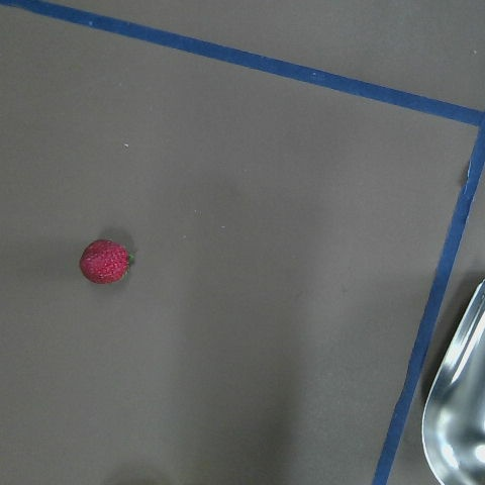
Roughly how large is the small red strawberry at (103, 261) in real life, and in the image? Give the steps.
Real size ≈ 3.1 cm
Opposite edges: (83, 252), (125, 272)
Apparent size = sqrt((125 - 83)^2 + (272 - 252)^2) = 47 px
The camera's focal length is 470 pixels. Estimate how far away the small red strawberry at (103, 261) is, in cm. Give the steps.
Depth = focal length * real size / apparent size = 470 * 3.1 / 47 = 31.0 cm
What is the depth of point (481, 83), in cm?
31.3
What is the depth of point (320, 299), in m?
0.33
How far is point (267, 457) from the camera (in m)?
0.34
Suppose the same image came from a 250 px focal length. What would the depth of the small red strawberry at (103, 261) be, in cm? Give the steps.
Depth = focal length * real size / apparent size = 250 * 3.1 / 47 = 16.5 cm
